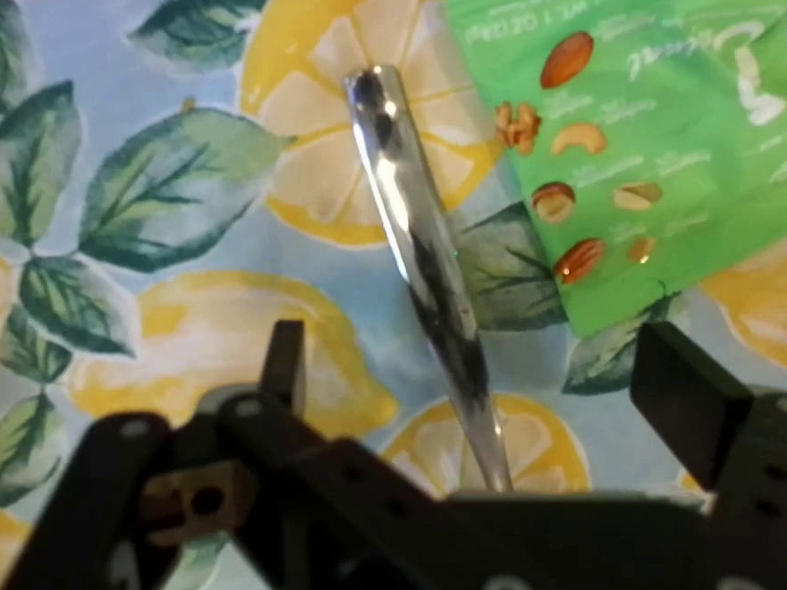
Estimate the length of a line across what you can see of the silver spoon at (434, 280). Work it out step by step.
True span ≈ 1.5 cm
Edge pixels: (408, 289), (460, 272)
Span in pixels = √((460 − 408)² + (289 − 272)²) = 55 px
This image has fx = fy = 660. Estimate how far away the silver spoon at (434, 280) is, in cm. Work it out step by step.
Distance = focal length × true span / span in pixels = 660 × 1.5 / 55 = 18.0 cm
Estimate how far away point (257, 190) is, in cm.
17.5
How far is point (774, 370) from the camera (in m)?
0.188
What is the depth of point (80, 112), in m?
0.171
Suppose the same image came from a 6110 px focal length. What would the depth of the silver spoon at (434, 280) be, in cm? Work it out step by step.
Distance = focal length × true span / span in pixels = 6110 × 1.5 / 55 = 166.6 cm
